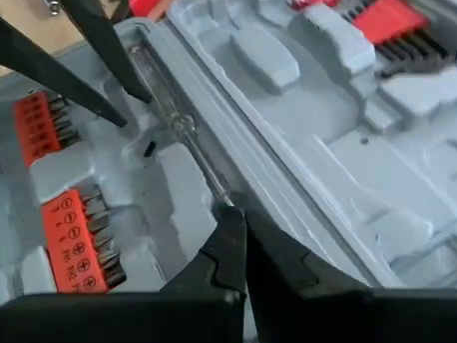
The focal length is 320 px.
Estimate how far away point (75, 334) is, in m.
0.035
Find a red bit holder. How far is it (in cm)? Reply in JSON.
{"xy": [389, 19], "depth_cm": 17.3}
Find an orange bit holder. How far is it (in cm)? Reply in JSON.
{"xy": [79, 278], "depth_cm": 12.2}
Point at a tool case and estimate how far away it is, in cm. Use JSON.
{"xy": [373, 148], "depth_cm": 15.1}
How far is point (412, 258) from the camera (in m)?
0.118
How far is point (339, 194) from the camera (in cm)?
12.9
